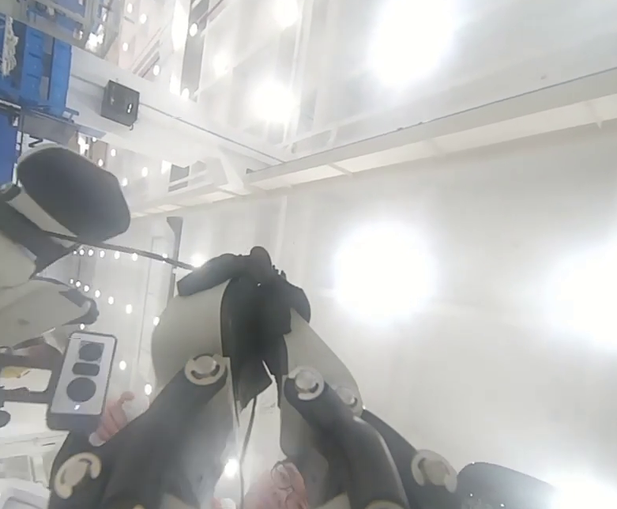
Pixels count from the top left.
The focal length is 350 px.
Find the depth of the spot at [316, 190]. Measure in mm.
5414 millimetres
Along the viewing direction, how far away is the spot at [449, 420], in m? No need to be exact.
3.97 metres
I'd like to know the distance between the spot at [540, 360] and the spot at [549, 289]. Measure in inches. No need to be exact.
27 inches
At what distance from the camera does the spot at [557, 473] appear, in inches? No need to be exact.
132 inches
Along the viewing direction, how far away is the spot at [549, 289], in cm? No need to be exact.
363 centimetres
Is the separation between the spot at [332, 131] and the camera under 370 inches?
Yep
